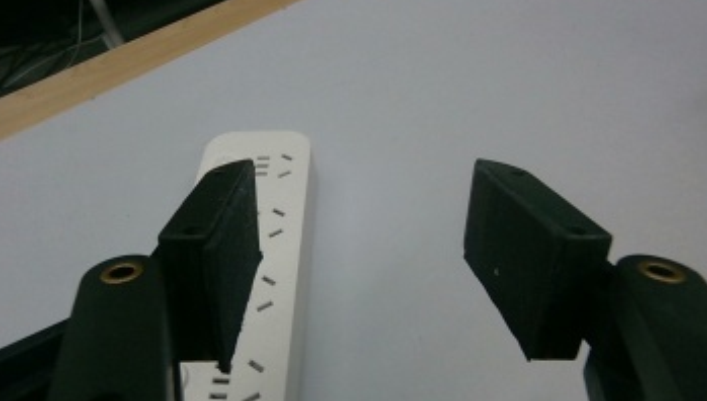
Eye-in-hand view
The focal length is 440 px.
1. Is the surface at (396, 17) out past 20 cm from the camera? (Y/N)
Y
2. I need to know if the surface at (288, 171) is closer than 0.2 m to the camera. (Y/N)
N
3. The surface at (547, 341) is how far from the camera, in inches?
That's 3.3 in.
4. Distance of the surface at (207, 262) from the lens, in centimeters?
Its depth is about 7.7 cm.
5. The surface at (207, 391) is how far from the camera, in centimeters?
It's 18.1 cm away.
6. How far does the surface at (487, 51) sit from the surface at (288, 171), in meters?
0.221 m or so.
